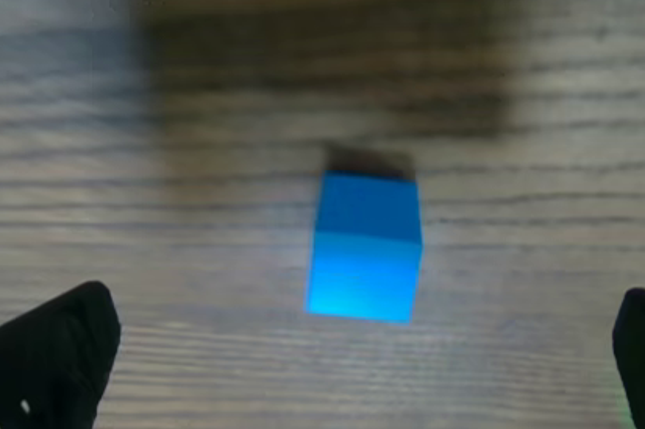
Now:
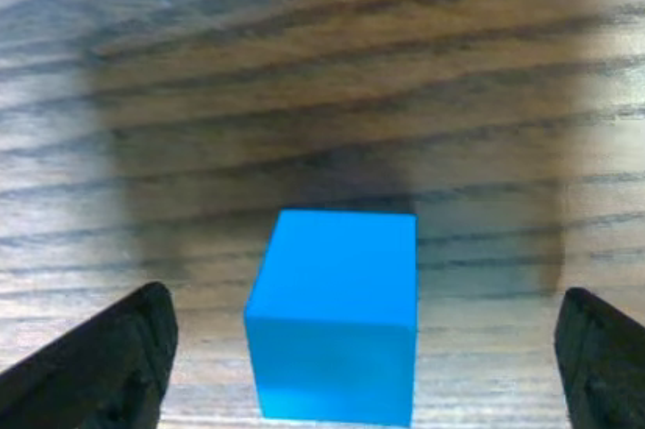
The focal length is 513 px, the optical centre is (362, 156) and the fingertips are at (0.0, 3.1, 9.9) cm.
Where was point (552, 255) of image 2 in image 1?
[506, 217]
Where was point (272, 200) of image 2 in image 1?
[318, 166]
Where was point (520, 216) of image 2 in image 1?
[487, 189]
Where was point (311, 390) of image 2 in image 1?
[351, 287]
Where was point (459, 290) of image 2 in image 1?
[443, 239]
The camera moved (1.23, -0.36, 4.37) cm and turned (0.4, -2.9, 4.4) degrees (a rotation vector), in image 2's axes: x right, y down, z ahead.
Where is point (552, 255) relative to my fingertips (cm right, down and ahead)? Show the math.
Same point in image 1: (506, 217)
Lens distortion: small
With the camera's turn undone = (506, 217) rotated by (-0.4, 2.9, -4.4) degrees = (539, 209)
Disparity in y = 209 - 255 = -46 px
Pixels from centre = 209 - 156 = 53 px
Depth = (focal length * move down - pixels from centre * move ahead) / disparity = (513 * (-0.36) - 53 * 4.37) / (-46) = (-184.68 - 231.61) / (-46) = -416.29 / (-46) = 9.0 cm
Right of the camera = (x - centre x) * depth / focal length = (552 - 362) * 9.0 / 513 = 3.3 cm
Down from the camera = (y - centre y) * depth / focal length = (255 - 156) * 9.0 / 513 = 1.7 cm
Offset = (right, down, depth) - fingertips = (3.3, 1.7, 9.0) - (0.0, 3.1, 9.9) = (3.3, -1.4, -0.9) cm
Would the fingertips close on that exact spot? maybe
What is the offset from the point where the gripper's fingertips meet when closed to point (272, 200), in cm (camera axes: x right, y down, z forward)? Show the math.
Same point in image 1: (318, 166)
Lens distortion: small
With the camera's turn undone = (318, 166) rotated by (-0.4, 2.9, -4.4) degrees = (345, 172)
Disparity in x = 345 - 272 = 73 px
Pixels from centre = 345 - 362 = -17 px
Depth = (focal length * move right - pixels from centre * move ahead) / disparity = (513 * 1.23 - (-17) * 4.37) / 73 = (630.99 - (-74.29)) / 73 = 705.28 / 73 = 9.7 cm
Right of the camera = (x - centre x) * depth / focal length = (272 - 362) * 9.7 / 513 = -1.7 cm
Down from the camera = (y - centre y) * depth / focal length = (200 - 156) * 9.7 / 513 = 0.8 cm
Offset = (right, down, depth) - fingertips = (-1.7, 0.8, 9.7) - (0.0, 3.1, 9.9) = (-1.7, -2.3, -0.2) cm
Would the fingertips close on that exact spot? no
